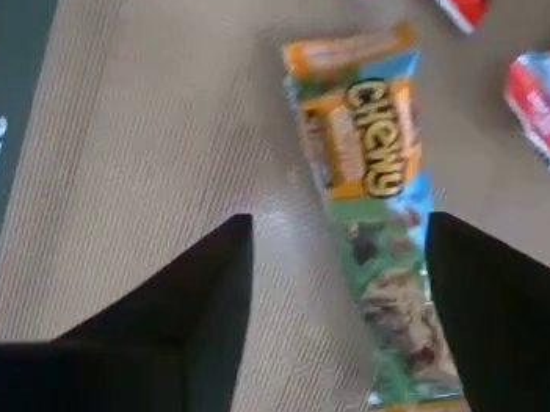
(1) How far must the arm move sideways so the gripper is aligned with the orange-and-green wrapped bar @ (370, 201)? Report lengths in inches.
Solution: right by 0.5
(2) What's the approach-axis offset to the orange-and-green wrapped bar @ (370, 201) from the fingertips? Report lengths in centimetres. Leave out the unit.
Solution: 3.9
